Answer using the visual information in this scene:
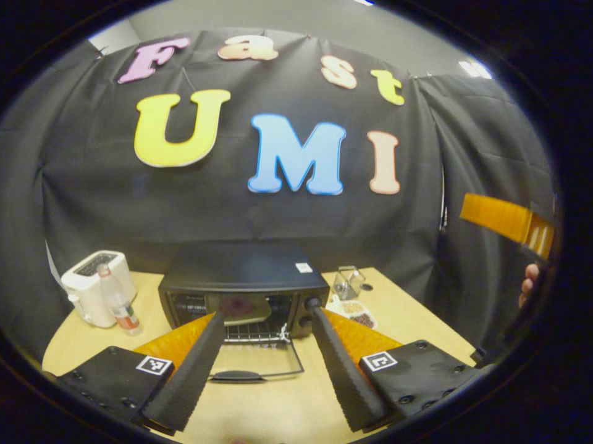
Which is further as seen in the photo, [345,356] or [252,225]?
[252,225]

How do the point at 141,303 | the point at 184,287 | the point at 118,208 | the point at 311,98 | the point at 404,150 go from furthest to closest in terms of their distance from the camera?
1. the point at 404,150
2. the point at 311,98
3. the point at 118,208
4. the point at 141,303
5. the point at 184,287

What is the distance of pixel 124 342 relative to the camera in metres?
0.243

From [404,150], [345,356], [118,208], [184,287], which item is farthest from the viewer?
[404,150]

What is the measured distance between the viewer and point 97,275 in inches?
10.65

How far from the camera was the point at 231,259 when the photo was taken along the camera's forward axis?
447mm

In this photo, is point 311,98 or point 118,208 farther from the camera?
point 311,98

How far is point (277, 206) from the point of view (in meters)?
0.676

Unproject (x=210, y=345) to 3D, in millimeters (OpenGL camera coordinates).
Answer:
(-51, -91, -95)

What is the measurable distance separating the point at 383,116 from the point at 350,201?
50.8 cm

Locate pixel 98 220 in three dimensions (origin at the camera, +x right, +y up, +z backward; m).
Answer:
(-0.745, 0.015, -0.467)

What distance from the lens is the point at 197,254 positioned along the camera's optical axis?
44.9 cm

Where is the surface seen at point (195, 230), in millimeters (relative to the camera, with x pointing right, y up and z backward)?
(-342, -31, -609)

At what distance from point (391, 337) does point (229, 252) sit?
1.746 ft

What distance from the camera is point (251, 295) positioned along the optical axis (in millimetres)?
339

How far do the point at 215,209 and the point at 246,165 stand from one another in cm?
19.8

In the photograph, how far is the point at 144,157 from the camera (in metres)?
0.481

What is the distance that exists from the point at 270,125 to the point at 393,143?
1.849 ft

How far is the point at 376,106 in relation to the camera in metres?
0.718

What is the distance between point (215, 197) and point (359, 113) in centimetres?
71.8

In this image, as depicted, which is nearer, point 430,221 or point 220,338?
point 220,338

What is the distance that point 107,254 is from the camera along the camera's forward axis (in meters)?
0.372

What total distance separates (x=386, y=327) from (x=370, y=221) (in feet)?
1.603
